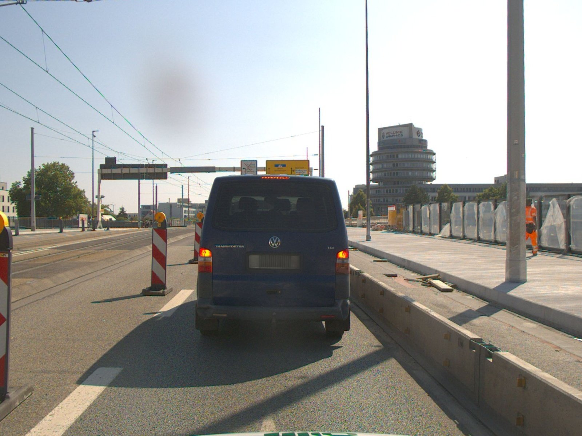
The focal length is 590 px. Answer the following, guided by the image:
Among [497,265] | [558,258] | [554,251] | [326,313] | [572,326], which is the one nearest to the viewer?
[326,313]

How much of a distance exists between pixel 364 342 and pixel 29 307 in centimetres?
547

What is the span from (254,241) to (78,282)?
7.18 metres

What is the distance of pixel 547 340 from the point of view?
7.85 metres

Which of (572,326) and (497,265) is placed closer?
(572,326)

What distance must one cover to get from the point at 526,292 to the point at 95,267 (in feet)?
33.3

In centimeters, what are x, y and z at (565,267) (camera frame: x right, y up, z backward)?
(666, -115, -1440)

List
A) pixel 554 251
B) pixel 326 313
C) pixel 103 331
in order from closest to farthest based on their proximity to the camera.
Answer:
pixel 326 313 → pixel 103 331 → pixel 554 251

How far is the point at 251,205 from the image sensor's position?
673cm

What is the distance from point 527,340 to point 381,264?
38.5 ft

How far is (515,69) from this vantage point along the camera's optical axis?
12285 mm

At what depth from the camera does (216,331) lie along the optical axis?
7.31 m

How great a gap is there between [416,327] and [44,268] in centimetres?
1015

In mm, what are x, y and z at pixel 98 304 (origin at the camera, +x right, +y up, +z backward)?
(-3182, -1366, -9669)

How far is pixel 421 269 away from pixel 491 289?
5206mm

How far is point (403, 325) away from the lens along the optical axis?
7.43 m

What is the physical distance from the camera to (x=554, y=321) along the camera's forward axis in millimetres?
9163

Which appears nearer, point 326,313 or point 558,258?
point 326,313

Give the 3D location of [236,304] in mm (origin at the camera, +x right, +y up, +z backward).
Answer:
(-613, -934, -6616)

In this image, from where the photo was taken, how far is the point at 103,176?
7921 cm

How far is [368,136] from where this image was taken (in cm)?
3033

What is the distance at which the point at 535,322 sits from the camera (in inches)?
363

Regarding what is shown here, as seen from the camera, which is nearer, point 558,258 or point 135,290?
point 135,290
